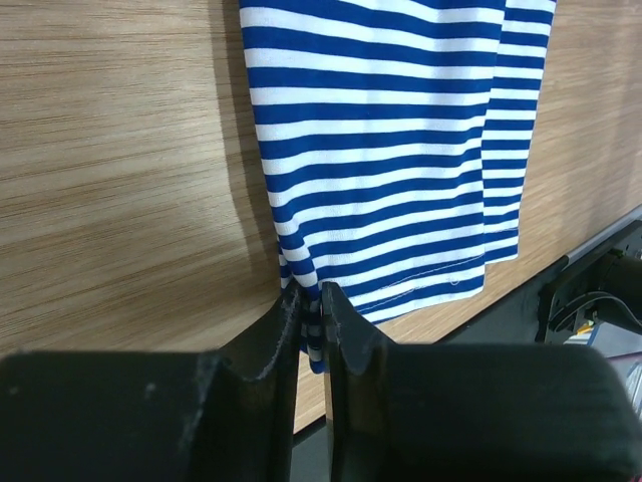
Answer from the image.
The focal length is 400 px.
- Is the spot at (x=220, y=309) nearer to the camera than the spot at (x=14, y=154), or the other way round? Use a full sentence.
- Depth-wise, of the spot at (x=14, y=154) and the spot at (x=220, y=309), the nearer is the spot at (x=14, y=154).
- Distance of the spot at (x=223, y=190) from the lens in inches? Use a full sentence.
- The spot at (x=223, y=190) appears at a camera distance of 4.9 in.
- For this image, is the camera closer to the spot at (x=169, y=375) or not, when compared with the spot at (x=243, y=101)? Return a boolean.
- True
